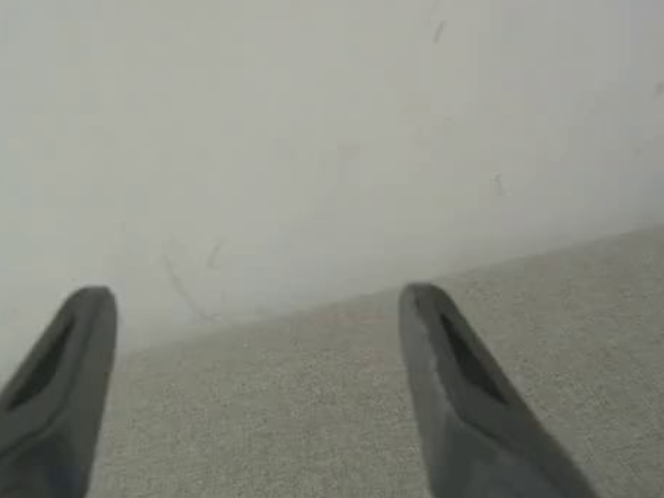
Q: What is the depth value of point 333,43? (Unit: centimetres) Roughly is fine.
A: 49 cm
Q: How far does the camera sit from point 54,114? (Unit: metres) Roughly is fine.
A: 0.50 m
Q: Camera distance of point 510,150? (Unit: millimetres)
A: 553 mm
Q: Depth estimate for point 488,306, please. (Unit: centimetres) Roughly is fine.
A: 39 cm
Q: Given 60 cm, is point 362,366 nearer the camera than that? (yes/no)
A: yes
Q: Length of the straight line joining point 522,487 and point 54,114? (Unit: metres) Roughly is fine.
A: 0.49 m
